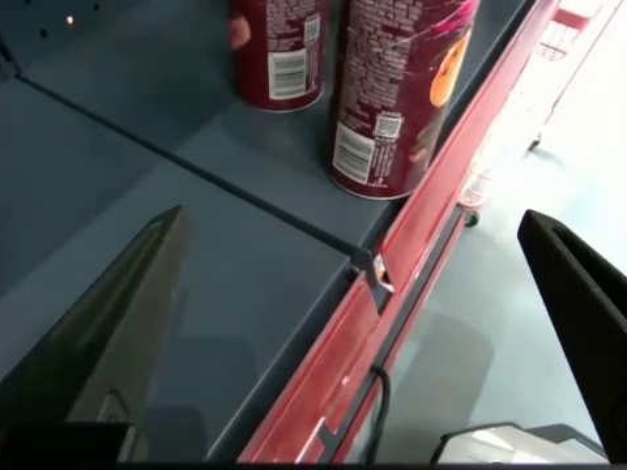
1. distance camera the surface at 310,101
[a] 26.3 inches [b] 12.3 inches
[b] 12.3 inches
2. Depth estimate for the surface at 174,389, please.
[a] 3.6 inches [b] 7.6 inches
[b] 7.6 inches
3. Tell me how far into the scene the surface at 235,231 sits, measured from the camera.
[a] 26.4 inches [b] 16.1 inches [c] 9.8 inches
[c] 9.8 inches
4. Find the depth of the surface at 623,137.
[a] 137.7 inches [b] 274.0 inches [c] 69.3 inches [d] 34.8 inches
[c] 69.3 inches
